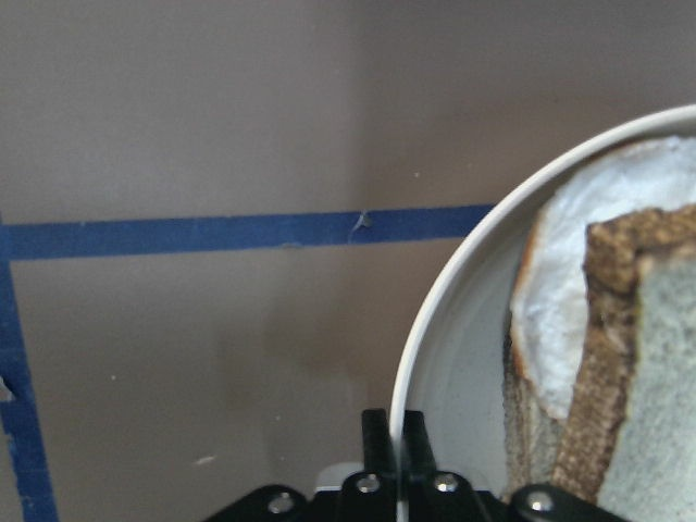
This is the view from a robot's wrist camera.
How far is the spot at pixel (114,470) from me, looking through this camera? (Unit: cm)
Answer: 16.5
Could you check which is nearer to the camera, the spot at pixel (38,157) or the spot at pixel (476,221)?
Answer: spot at pixel (38,157)
camera to the spot at pixel (552,150) distance pls
(Unit: cm)
Answer: 16.2
How far away from the viewer does the spot at pixel (467,64) sit? (Unit: cm)
Answer: 15.0
